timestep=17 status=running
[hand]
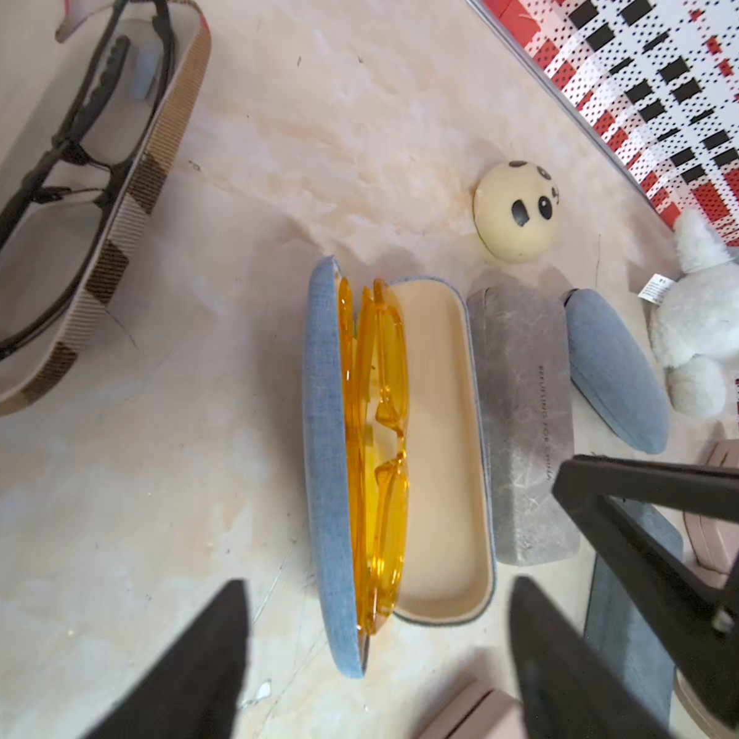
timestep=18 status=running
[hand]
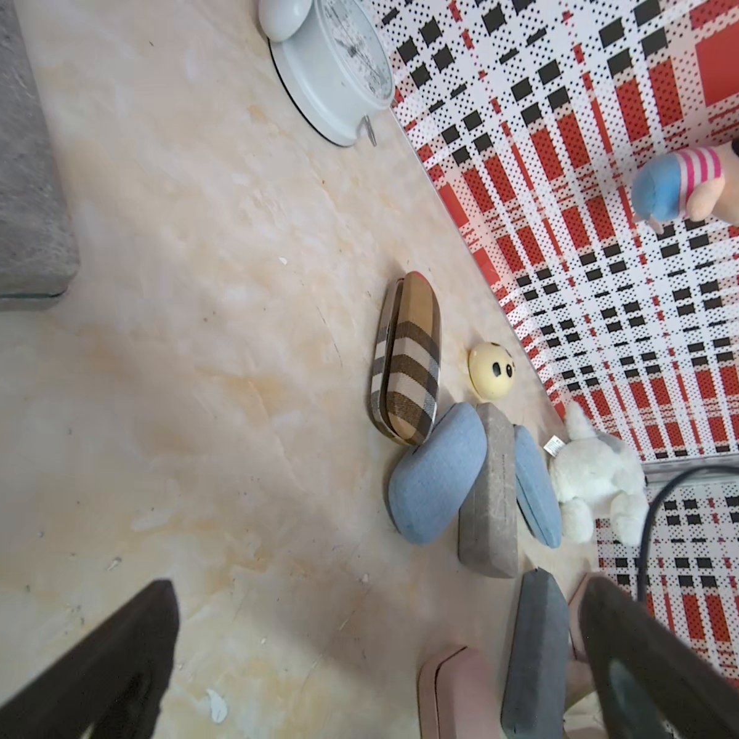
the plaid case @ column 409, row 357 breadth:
5.6 centimeters
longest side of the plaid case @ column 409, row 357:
15.0 centimeters
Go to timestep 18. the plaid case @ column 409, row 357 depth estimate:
33.5 centimeters
